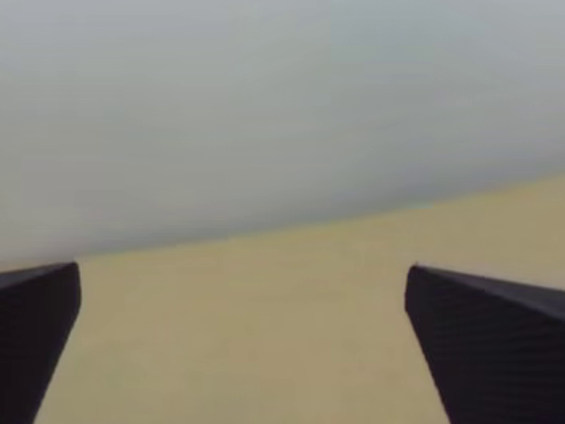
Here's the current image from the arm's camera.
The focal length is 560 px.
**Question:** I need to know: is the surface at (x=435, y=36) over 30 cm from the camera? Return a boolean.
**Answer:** true

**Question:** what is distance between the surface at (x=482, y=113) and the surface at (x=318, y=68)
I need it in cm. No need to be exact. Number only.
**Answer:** 21

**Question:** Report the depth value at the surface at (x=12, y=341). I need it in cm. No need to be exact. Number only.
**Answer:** 8

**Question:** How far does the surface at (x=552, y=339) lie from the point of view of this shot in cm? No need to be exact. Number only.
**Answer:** 7

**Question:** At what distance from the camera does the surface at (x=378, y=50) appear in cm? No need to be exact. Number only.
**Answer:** 58

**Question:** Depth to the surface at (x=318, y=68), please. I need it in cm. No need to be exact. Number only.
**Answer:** 58

